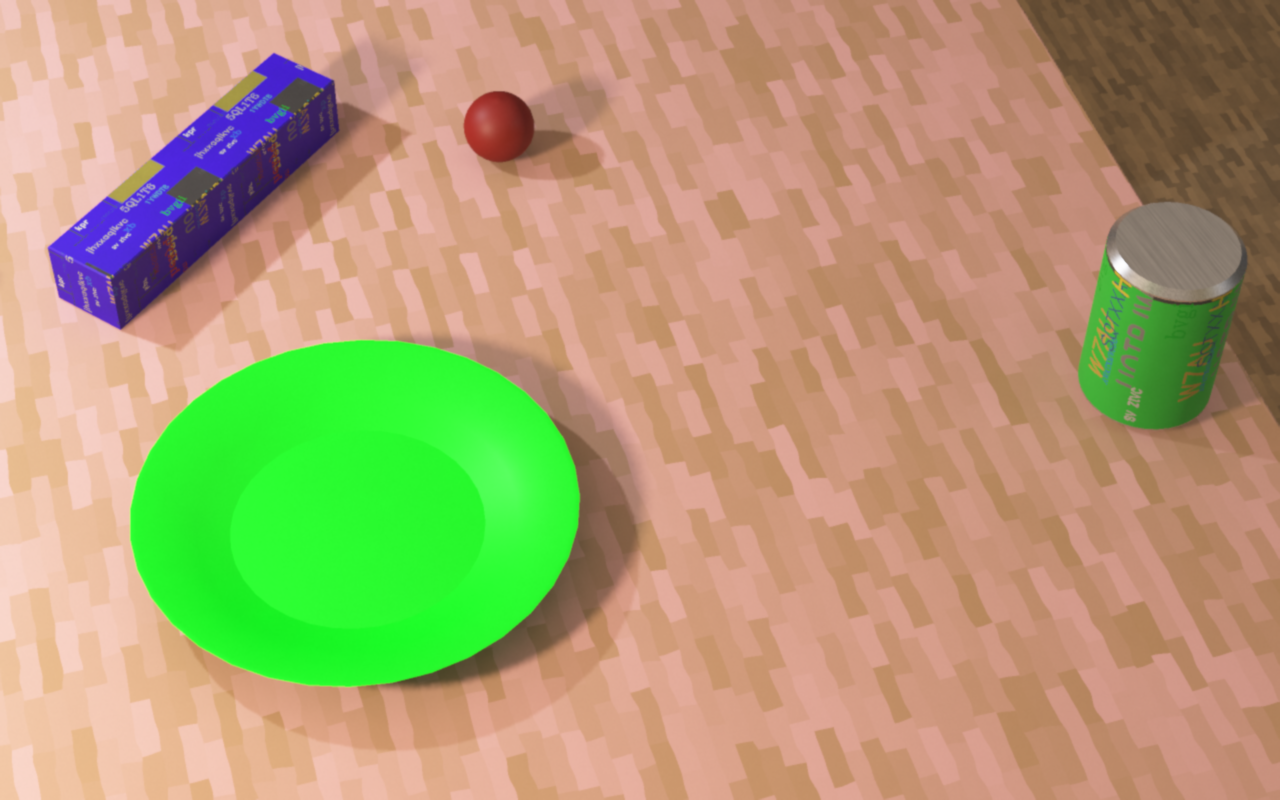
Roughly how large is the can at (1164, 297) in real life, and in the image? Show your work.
Actual span ≈ 12.6 cm
Edge pixels: (1133, 427), (1188, 204)
Span in pixels = √((1188 − 1133)² + (427 − 204)²) = 230 px
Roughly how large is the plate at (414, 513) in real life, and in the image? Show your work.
Actual span ≈ 23.2 cm
Edge pixels: (130, 513), (578, 513)
Span in pixels = 578 − 130 = 448 px
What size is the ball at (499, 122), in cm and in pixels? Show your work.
Actual span ≈ 4.2 cm
Edge pixels: (499, 91), (499, 161)
Span in pixels = 161 − 91 = 70 px
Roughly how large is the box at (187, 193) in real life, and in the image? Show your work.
Actual span ≈ 20.7 cm
Edge pixels: (69, 302), (318, 74)
Span in pixels = √((318 − 69)² + (302 − 74)²) = 338 px
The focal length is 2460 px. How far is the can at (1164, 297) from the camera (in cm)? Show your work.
Distance = focal length × actual span / span in pixels = 2460 × 12.6 / 230 = 134.8 cm
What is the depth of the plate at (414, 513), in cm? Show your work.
Distance = focal length × actual span / span in pixels = 2460 × 23.2 / 448 = 127.4 cm
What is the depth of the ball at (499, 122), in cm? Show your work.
Distance = focal length × actual span / span in pixels = 2460 × 4.2 / 70 = 147.6 cm
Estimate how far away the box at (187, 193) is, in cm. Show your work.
Distance = focal length × actual span / span in pixels = 2460 × 20.7 / 338 = 150.7 cm
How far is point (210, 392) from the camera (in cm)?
133.0
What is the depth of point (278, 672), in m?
1.209
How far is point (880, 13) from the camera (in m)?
1.592
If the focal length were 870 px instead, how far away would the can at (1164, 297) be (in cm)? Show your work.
Distance = focal length × actual span / span in pixels = 870 × 12.6 / 230 = 47.7 cm
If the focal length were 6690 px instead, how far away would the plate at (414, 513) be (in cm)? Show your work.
Distance = focal length × actual span / span in pixels = 6690 × 23.2 / 448 = 346.4 cm
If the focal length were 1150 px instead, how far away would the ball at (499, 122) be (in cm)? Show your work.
Distance = focal length × actual span / span in pixels = 1150 × 4.2 / 70 = 69.0 cm
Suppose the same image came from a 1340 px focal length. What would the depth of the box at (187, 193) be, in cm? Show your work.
Distance = focal length × actual span / span in pixels = 1340 × 20.7 / 338 = 82.1 cm
